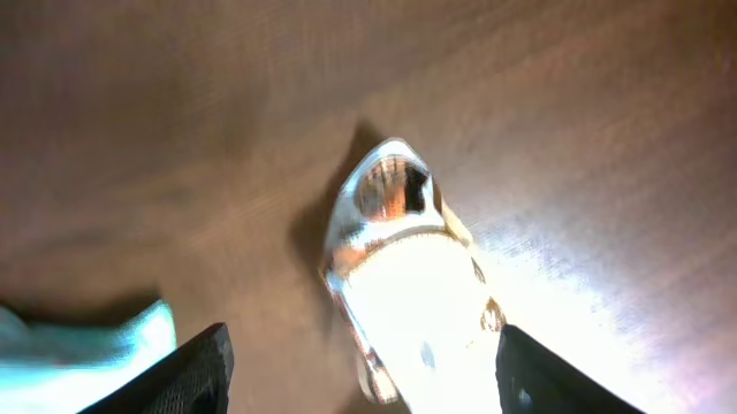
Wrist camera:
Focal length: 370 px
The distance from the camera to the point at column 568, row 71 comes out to nine inches.
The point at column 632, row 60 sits nine inches from the camera.
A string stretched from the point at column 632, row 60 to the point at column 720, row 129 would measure three inches.
